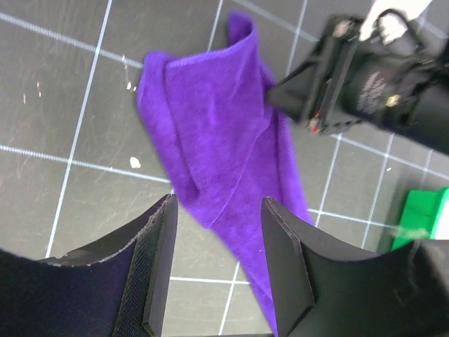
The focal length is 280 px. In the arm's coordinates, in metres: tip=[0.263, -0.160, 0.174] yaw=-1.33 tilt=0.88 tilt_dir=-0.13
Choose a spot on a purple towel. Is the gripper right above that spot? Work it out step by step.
Purple towel: pixel (223, 144)
Spot straight below the gripper: (160, 176)
Offset right in the image ≈ 0.065 m
Offset up in the image ≈ 0.034 m
Image right, in the arm's axes = (cos(yaw), sin(yaw)) = (cos(-1.33), sin(-1.33)) = (0.238, -0.971)
Image up, in the arm's axes = (-sin(yaw), cos(yaw)) = (0.971, 0.238)
Move = offset right × image right + offset up × image up = 0.065 × (0.238, -0.971) + 0.034 × (0.971, 0.238) = (0.048, -0.055) m
Goal = tip + move = (0.263, -0.160) + (0.048, -0.055) = (0.311, -0.215) m
Length of the move = √(0.048² + (-0.055)²) = 0.073 m
Lined up (within 0.02 m)? 0.073 ≥ 0.02, so no
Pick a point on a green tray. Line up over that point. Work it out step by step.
Green tray: pixel (424, 219)
Spot straight below the gripper: (160, 176)
Offset right in the image ≈ 0.390 m
Offset up in the image ≈ -0.078 m
Image right, in the arm's axes = (cos(yaw), sin(yaw)) = (cos(-1.33), sin(-1.33)) = (0.238, -0.971)
Image up, in the arm's axes = (-sin(yaw), cos(yaw)) = (0.971, 0.238)
Move = offset right × image right + offset up × image up = 0.390 × (0.238, -0.971) + (-0.078) × (0.971, 0.238) = (0.017, -0.397) m
Goal = tip + move = (0.263, -0.160) + (0.017, -0.397) = (0.280, -0.557) m
Length of the move = √(0.017² + (-0.397)²) = 0.397 m
Lined up before the move (within 0.02 m)? 0.397 ≥ 0.02, so no
